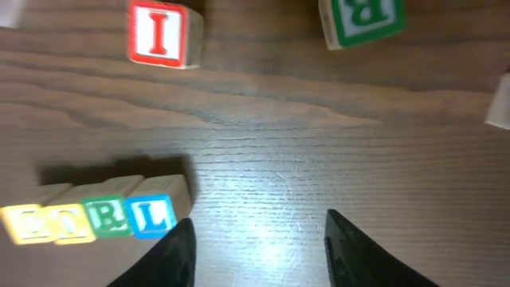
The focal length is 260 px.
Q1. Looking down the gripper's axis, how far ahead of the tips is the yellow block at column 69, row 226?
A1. approximately 6.0 centimeters

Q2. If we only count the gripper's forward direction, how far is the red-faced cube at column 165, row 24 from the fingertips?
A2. approximately 6.9 centimeters

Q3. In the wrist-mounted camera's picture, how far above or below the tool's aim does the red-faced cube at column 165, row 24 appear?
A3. 7.1 centimeters up

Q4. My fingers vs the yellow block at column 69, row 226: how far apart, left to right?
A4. 12.3 centimeters to the left

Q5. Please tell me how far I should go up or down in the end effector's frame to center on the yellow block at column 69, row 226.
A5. 5.1 centimeters down

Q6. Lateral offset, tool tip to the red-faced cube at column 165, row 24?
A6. 4.4 centimeters to the left

